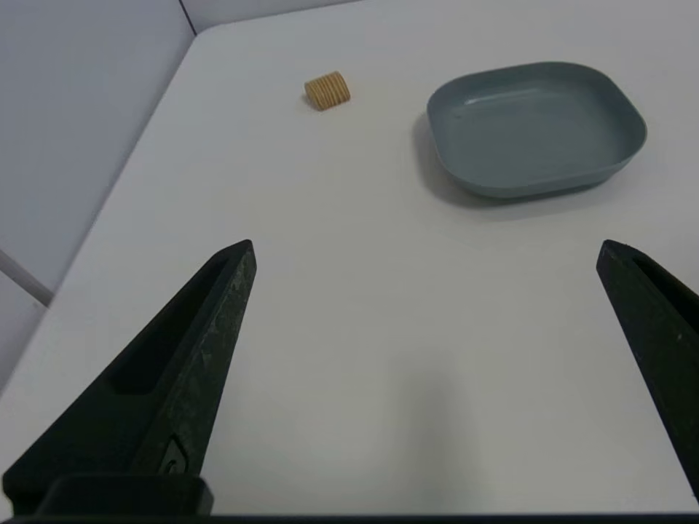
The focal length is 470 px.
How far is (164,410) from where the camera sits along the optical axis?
74 millimetres

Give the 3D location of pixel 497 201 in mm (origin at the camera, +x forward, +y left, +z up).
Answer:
(298, -97, 39)

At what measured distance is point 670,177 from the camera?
0.28 meters

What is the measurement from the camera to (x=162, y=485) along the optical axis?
0.06 meters

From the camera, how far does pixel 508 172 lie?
30.9 centimetres

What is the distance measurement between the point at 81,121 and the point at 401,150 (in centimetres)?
25.7

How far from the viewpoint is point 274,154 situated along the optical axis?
0.39 meters

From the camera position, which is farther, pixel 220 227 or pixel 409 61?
pixel 409 61

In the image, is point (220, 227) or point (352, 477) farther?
point (220, 227)

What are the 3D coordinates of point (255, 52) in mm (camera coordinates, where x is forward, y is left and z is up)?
(524, 102, 230)

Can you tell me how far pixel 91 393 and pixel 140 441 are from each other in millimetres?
14

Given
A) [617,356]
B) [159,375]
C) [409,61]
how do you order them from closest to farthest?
[159,375] → [617,356] → [409,61]

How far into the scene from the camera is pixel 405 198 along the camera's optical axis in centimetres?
31.9

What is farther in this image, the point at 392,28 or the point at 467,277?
the point at 392,28

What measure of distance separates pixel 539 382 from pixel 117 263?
288mm

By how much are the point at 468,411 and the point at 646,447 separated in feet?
0.25

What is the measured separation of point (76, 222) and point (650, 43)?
49.0cm

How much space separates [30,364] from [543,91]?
397 millimetres

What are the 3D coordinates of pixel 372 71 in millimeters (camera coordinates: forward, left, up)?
(442, -23, 179)

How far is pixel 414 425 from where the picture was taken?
0.719ft

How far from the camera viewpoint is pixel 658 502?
175 mm

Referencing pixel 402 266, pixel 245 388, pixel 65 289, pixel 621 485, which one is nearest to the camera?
pixel 621 485

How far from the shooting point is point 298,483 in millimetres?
215
